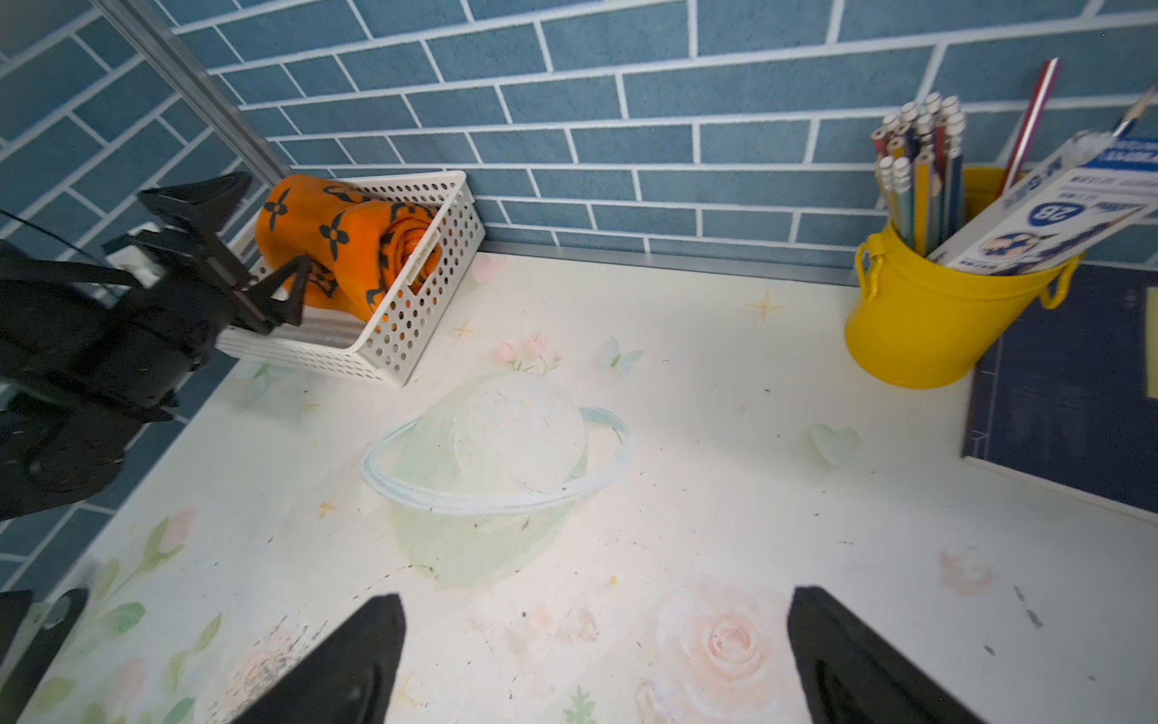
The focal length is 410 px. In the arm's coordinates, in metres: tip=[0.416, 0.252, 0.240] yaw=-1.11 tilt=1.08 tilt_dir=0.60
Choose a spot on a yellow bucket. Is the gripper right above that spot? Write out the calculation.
Yellow bucket: at (930, 315)
Spot straight below the gripper: (667, 650)
Offset right in the image: about 0.195 m
Offset up in the image: about 0.170 m
Image right, in the arm's axes = (cos(yaw), sin(yaw)) = (cos(-1.11), sin(-1.11)) = (0.445, -0.896)
Image up, in the arm's axes = (-sin(yaw), cos(yaw)) = (0.896, 0.445)
Move = offset right * image right + offset up * image up = 0.195 * (0.445, -0.896) + 0.170 * (0.896, 0.445) = (0.239, -0.099) m
Target = tip + move = (0.416, 0.252) + (0.239, -0.099) = (0.655, 0.153) m
Length of the move = sqrt(0.239^2 + (-0.099)^2) = 0.259 m
Lined up (within 0.02 m)? 0.259 >= 0.02, so no
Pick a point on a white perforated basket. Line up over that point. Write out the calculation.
White perforated basket: at (408, 310)
Spot straight below the gripper: (667, 650)
Offset right in the image: about -0.245 m
Offset up in the image: about 0.289 m
Image right, in the arm's axes = (cos(yaw), sin(yaw)) = (cos(-1.11), sin(-1.11)) = (0.445, -0.896)
Image up, in the arm's axes = (-sin(yaw), cos(yaw)) = (0.896, 0.445)
Move = offset right * image right + offset up * image up = -0.245 * (0.445, -0.896) + 0.289 * (0.896, 0.445) = (0.150, 0.348) m
Target = tip + move = (0.416, 0.252) + (0.150, 0.348) = (0.566, 0.600) m
Length of the move = sqrt(0.150^2 + 0.348^2) = 0.379 m
Lined up before the move (within 0.02 m)? 0.379 >= 0.02, so no
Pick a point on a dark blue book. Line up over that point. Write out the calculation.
Dark blue book: at (1063, 405)
Spot straight below the gripper: (667, 650)
Offset right in the image: about 0.289 m
Offset up in the image: about 0.135 m
Image right, in the arm's axes = (cos(yaw), sin(yaw)) = (cos(-1.11), sin(-1.11)) = (0.445, -0.896)
Image up, in the arm's axes = (-sin(yaw), cos(yaw)) = (0.896, 0.445)
Move = offset right * image right + offset up * image up = 0.289 * (0.445, -0.896) + 0.135 * (0.896, 0.445) = (0.250, -0.199) m
Target = tip + move = (0.416, 0.252) + (0.250, -0.199) = (0.666, 0.053) m
Length of the move = sqrt(0.250^2 + (-0.199)^2) = 0.320 m
Lined up before the move (within 0.02 m)? 0.320 >= 0.02, so no
